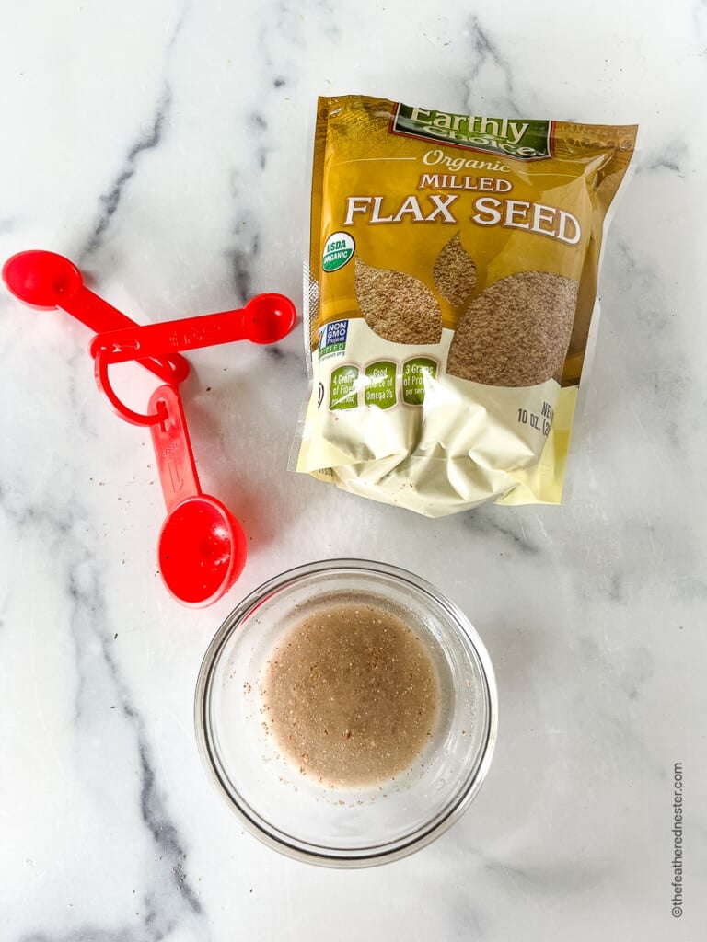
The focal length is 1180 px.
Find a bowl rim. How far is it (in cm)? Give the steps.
Location: (310, 849)
Edges: (271, 578), (412, 852)
Size in pixels = sqrt((412 - 271)^2 + (852 - 578)^2) = 308 px
Real size ≈ 13.3 cm
Depth = focal length * real size / size in pixels = 1180 * 13.3 / 308 = 51.0 cm
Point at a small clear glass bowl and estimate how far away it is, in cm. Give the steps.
Location: (302, 797)
Edges: (226, 622), (457, 817)
Size in pixels = sqrt((457 - 226)^2 + (817 - 622)^2) = 302 px
Real size ≈ 13.3 cm
Depth = focal length * real size / size in pixels = 1180 * 13.3 / 302 = 52.0 cm
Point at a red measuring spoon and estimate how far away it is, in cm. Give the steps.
Location: (191, 514)
Edges: (161, 386), (210, 603)
Size in pixels = sqrt((210 - 161)^2 + (603 - 386)^2) = 222 px
Real size ≈ 10.0 cm
Depth = focal length * real size / size in pixels = 1180 * 10.0 / 222 = 53.2 cm
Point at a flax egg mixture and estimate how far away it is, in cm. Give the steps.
Location: (350, 696)
Edges: (346, 786), (353, 602)
Size in pixels = sqrt((353 - 346)^2 + (786 - 602)^2) = 184 px
Real size ≈ 8.1 cm
Depth = focal length * real size / size in pixels = 1180 * 8.1 / 184 = 51.9 cm
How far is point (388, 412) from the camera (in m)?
0.48
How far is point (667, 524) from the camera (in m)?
0.54
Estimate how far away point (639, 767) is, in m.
0.53
